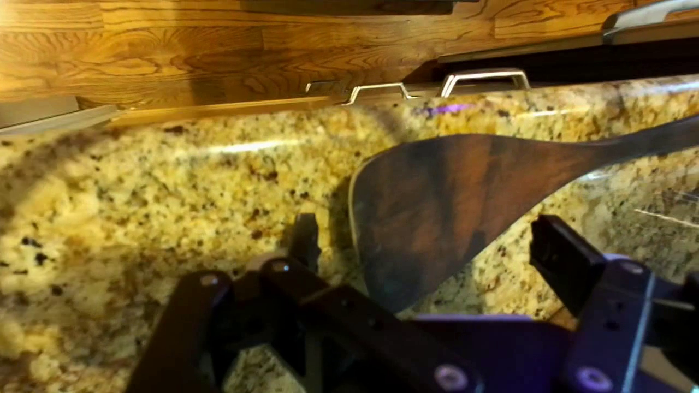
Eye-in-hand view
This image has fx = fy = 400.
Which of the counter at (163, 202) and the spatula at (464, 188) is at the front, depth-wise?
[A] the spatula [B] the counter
B
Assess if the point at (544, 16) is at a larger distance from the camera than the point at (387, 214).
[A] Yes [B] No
A
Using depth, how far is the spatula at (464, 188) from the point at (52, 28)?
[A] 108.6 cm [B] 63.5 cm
A
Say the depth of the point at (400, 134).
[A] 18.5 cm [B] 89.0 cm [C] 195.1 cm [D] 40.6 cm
A
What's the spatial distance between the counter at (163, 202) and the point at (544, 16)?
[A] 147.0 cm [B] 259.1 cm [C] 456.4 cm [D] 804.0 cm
A
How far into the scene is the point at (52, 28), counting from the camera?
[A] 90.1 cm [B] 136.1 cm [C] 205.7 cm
A
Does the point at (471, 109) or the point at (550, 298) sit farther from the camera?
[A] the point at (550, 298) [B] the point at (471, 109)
A
